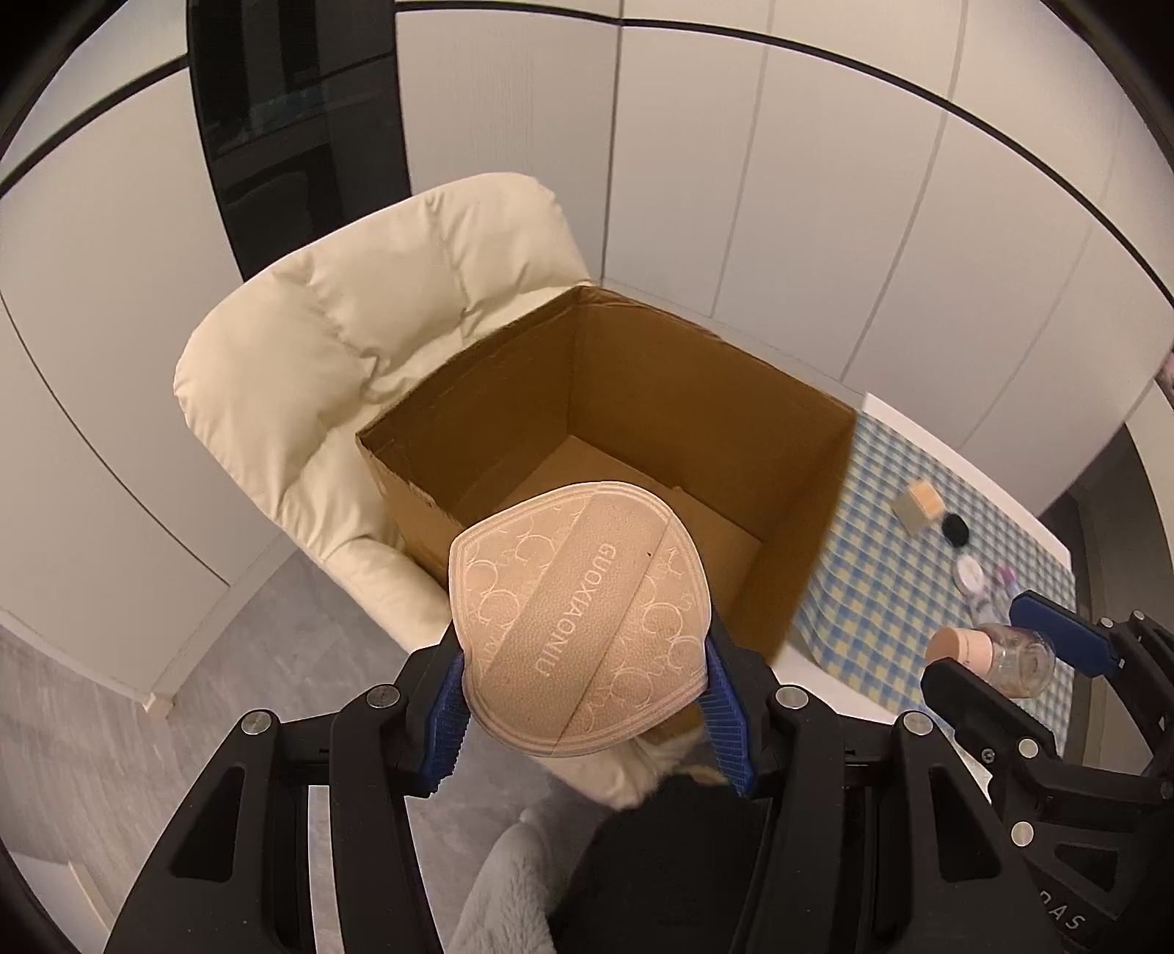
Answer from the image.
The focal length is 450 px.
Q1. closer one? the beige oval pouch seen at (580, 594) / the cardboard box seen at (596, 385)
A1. The beige oval pouch is closer.

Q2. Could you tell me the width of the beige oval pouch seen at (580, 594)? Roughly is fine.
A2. 61 millimetres wide.

